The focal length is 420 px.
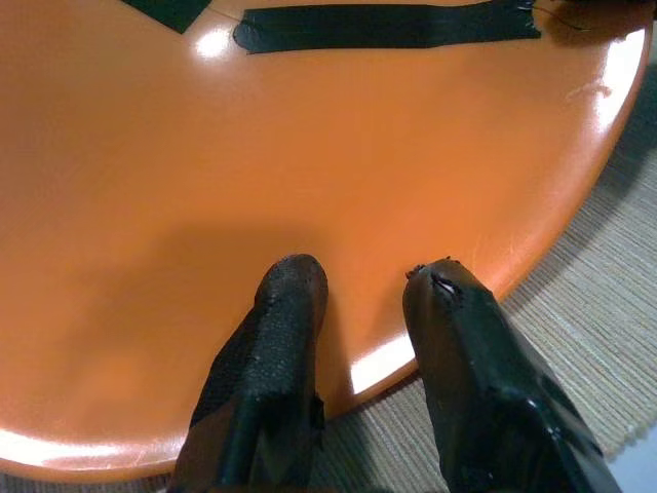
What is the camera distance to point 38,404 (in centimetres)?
10.0

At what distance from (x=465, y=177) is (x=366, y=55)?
0.184 ft

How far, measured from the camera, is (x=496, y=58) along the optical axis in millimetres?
130

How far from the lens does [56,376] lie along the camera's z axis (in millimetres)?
104

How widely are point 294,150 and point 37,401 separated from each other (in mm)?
94

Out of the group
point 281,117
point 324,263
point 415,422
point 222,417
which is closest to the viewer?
point 222,417

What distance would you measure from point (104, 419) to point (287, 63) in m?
0.118

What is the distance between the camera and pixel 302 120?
13.3 centimetres

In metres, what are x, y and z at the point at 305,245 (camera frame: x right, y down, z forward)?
(-0.007, 0.000, 0.116)

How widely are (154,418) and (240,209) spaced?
0.194ft

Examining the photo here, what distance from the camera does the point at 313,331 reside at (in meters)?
0.076

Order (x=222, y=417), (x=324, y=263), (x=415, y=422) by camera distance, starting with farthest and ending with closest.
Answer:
(x=324, y=263) > (x=415, y=422) > (x=222, y=417)

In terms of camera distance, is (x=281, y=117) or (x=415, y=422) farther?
(x=281, y=117)

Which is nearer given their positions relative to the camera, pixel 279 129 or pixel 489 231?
pixel 489 231

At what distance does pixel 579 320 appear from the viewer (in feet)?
0.330

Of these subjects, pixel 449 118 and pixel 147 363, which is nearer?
pixel 147 363

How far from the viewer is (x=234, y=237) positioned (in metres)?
0.119

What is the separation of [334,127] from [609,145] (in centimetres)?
7.8

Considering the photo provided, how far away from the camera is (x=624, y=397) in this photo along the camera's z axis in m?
0.091

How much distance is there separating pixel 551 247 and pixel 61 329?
13.2 cm

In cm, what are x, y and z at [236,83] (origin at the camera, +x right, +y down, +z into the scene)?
(-3.2, -5.5, 14.0)

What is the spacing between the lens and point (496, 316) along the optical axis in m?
0.071

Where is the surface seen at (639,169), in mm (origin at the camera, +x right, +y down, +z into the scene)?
(82, -20, 111)
